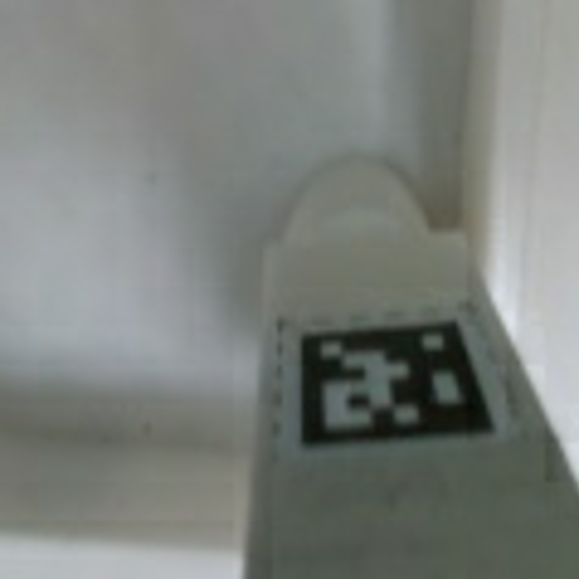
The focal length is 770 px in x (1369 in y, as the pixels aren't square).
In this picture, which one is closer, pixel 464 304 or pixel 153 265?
pixel 464 304

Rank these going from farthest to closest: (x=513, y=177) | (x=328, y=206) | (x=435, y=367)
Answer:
(x=328, y=206) → (x=513, y=177) → (x=435, y=367)

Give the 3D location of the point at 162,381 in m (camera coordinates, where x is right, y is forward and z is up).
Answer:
(-0.025, 0.156, -0.010)

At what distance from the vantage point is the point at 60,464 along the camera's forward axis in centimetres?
15.1

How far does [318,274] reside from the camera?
10.2cm

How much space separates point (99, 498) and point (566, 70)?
91 mm

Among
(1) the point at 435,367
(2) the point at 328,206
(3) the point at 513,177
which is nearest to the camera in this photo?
(1) the point at 435,367

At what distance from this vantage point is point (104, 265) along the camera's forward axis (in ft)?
0.502

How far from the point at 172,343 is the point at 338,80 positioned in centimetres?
4.4

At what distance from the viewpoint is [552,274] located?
0.405 ft

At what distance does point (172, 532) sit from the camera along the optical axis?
13.8cm

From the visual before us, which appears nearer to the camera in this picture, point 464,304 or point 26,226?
point 464,304

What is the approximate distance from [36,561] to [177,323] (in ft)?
0.118

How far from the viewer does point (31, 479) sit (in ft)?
0.482

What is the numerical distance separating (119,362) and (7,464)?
2.2 centimetres

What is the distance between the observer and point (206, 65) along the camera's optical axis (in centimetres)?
14.7

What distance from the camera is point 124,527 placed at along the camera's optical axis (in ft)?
0.451

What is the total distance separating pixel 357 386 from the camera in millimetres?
83

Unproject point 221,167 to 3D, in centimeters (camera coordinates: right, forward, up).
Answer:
(-1.3, 15.0, 1.3)

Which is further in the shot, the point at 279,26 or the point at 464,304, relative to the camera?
the point at 279,26

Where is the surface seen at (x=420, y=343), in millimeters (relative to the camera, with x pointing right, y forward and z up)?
(15, 89, -4)

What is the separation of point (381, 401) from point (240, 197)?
0.074 meters
